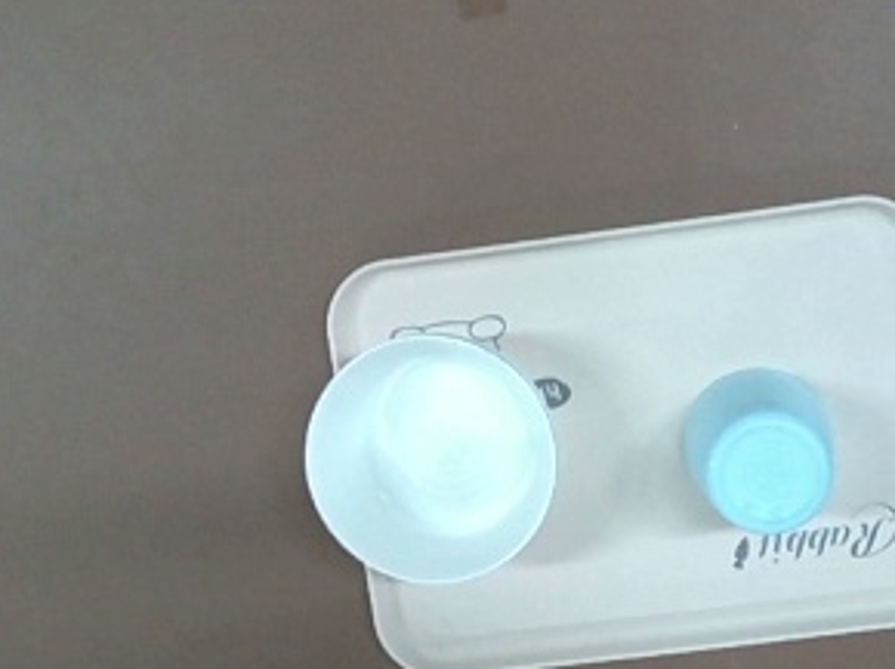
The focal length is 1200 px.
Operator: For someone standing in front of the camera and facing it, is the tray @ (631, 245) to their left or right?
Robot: left
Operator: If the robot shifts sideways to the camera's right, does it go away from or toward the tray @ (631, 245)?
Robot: toward
